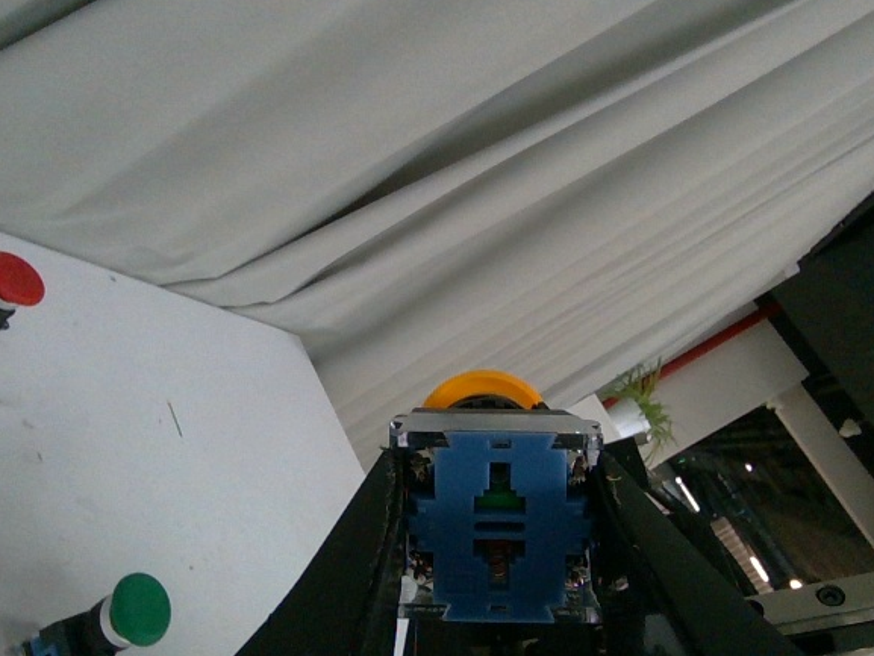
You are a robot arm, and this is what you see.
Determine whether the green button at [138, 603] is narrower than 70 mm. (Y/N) Y
